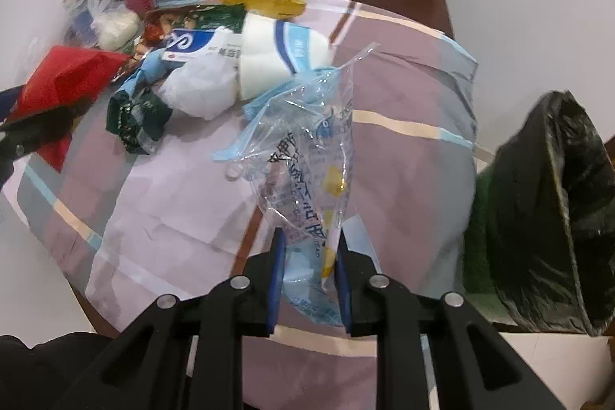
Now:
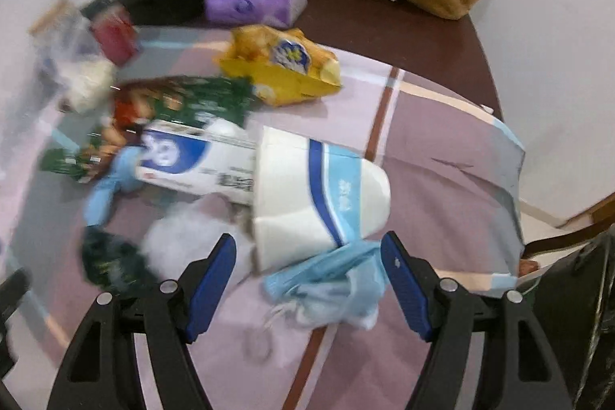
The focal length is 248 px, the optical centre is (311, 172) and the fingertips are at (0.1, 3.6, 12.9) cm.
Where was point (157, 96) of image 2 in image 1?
[178, 20]
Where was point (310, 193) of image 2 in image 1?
[275, 45]
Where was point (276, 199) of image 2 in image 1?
[252, 47]
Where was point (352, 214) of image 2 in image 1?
[304, 58]
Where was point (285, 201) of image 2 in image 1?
[258, 48]
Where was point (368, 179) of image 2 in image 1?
[315, 38]
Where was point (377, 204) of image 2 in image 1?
[322, 52]
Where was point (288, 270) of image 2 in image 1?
[260, 96]
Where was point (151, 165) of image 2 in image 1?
[173, 49]
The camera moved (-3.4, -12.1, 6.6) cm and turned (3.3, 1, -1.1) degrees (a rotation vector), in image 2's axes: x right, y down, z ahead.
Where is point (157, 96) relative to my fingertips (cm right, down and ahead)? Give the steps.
In image 1: (178, 20)
Lens distortion: too large to triangulate
Depth by eye ≈ 19.3 cm
Right of the camera ≈ -14.4 cm
Down from the camera ≈ -7.2 cm
Offset = (right, down, depth) - fingertips = (-14.4, -7.2, 19.3) - (0.1, 3.6, 12.9) = (-14.5, -10.8, 6.4) cm
Between the fingers? no
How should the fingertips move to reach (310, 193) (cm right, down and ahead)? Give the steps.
In image 1: (275, 45)
Lens distortion: too large to triangulate
Depth by eye ≈ 14.9 cm
Right of the camera = (x - centre x) * depth / focal length = (310 - 311) * 14.9 / 248 = -0.1 cm
Down from the camera = (y - centre y) * depth / focal length = (193 - 172) * 14.9 / 248 = 1.3 cm
Offset = (right, down, depth) - fingertips = (-0.1, 1.3, 14.9) - (0.1, 3.6, 12.9) = (-0.2, -2.3, 2.0) cm
Between the fingers? no
